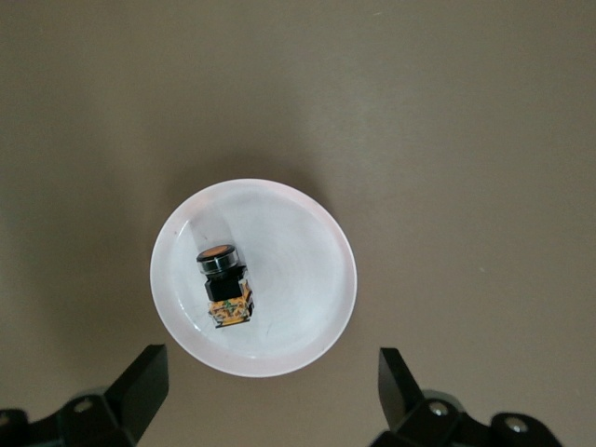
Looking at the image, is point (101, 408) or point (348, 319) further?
point (348, 319)

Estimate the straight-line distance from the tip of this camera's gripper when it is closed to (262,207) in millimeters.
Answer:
173

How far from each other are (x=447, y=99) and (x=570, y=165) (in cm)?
12.2

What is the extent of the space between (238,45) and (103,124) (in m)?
0.139

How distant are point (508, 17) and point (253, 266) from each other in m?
0.299

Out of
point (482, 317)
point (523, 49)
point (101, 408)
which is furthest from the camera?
point (482, 317)

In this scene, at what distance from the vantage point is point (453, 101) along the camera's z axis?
0.993 feet

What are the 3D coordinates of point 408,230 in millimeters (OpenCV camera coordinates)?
(97, 5, 324)

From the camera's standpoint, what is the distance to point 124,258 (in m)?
0.340

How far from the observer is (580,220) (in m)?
0.316

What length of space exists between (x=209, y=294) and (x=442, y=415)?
242 mm

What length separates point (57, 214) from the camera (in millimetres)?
335

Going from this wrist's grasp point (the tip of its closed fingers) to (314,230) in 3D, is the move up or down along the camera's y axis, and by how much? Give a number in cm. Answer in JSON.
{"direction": "up", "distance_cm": 5.5}

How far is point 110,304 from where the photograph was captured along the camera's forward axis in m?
0.349

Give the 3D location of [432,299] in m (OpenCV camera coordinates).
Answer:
(0.123, 0.069, 0.335)

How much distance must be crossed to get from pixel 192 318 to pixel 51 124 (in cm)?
21.6

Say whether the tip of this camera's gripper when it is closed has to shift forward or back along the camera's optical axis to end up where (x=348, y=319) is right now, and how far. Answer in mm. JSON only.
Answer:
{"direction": "forward", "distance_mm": 156}

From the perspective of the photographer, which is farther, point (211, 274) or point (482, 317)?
point (482, 317)

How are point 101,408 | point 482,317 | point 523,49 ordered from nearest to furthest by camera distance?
point 101,408, point 523,49, point 482,317

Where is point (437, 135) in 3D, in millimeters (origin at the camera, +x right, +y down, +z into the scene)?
(117, -77, 308)

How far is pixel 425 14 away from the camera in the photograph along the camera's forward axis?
0.292 metres

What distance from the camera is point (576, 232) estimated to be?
31.8 cm

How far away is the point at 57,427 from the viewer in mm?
99

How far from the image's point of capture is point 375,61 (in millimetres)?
300

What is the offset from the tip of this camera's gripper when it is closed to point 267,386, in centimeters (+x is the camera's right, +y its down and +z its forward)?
(-2.2, 10.2, 19.5)

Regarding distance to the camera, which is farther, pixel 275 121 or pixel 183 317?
pixel 183 317
